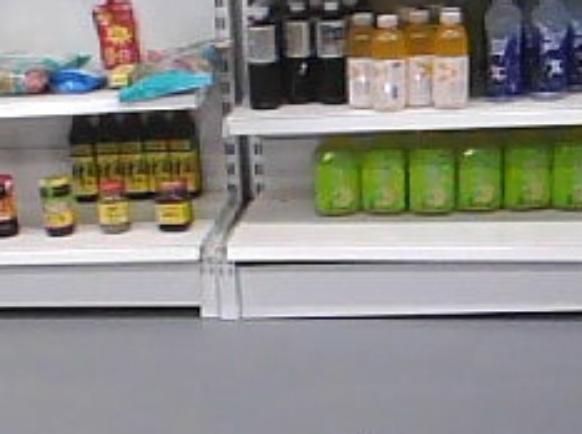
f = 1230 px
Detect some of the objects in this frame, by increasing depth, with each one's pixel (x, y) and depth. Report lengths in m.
1. yellow bottle: [450, 41], 2.401 m
2. yellow bottle: [418, 28], 2.429 m
3. orange juice bottle: [388, 46], 2.443 m
4. yellow bottle: [360, 66], 2.464 m
5. green bottle: [338, 185], 2.672 m
6. small glass jar: [173, 203], 2.719 m
7. small glass jar: [113, 205], 2.734 m
8. small glass jar: [56, 190], 2.747 m

